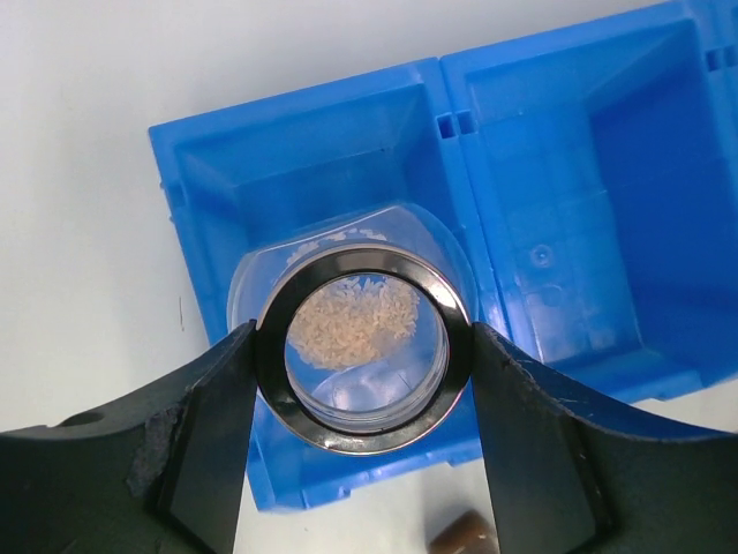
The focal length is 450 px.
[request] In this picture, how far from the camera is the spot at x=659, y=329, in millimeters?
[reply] ~334 mm
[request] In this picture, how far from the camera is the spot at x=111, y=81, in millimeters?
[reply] ~324 mm
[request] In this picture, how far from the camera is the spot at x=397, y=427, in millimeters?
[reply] ~142 mm
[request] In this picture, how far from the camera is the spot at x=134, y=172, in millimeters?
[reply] ~327 mm
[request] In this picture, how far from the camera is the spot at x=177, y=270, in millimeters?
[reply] ~331 mm
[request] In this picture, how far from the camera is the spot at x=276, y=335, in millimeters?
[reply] ~134 mm
